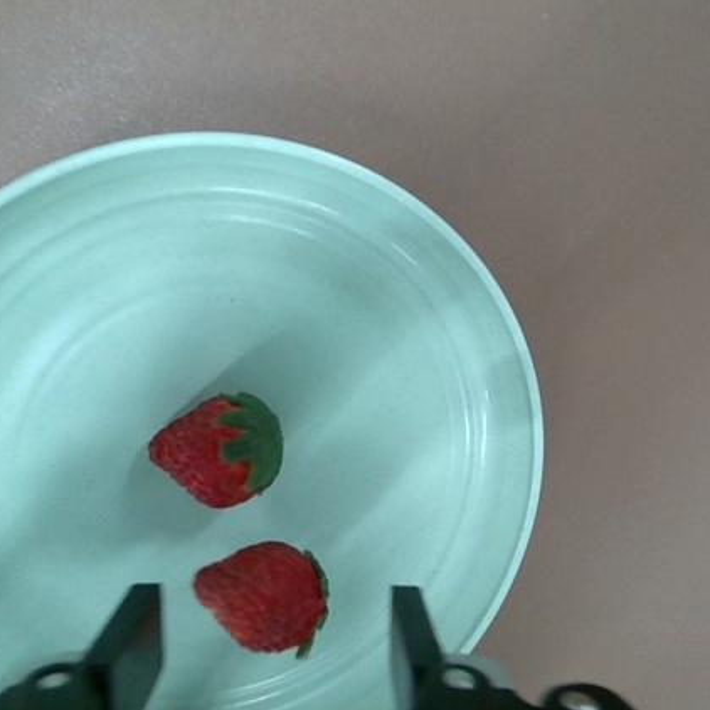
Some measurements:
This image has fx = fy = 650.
To drag the plate at 152,275 across to the red strawberry at 219,451, does it go up or down in the image?
Options: up | down
Answer: down
Is the red strawberry at 219,451 too wide for the robot's fingers, which open to 2 centimetres?
Options: No | Yes
Answer: Yes
